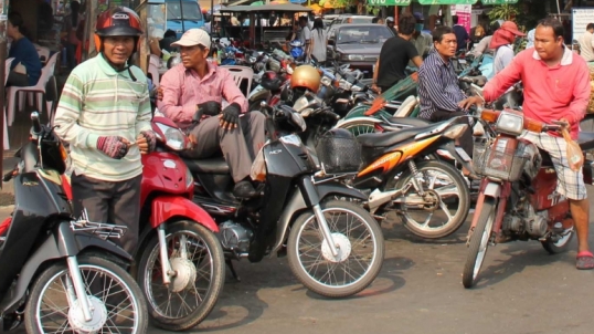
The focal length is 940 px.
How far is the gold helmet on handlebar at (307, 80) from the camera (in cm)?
752.7
